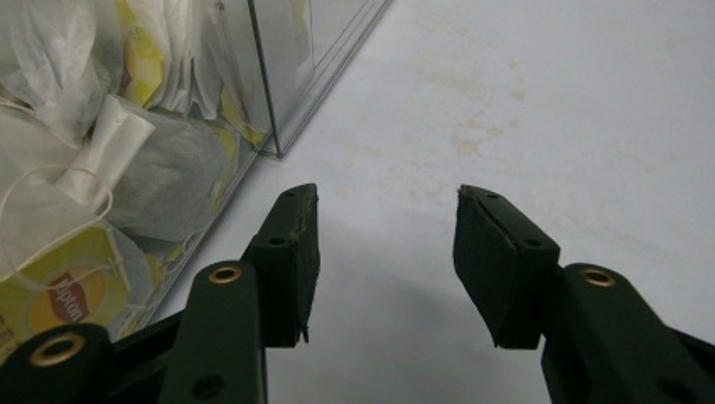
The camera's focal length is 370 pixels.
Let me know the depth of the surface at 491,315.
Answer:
0.079m
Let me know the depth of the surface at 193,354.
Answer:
0.051m
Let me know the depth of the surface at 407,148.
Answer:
0.160m
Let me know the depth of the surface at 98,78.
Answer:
0.088m
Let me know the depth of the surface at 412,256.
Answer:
0.129m
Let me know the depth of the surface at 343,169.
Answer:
0.152m
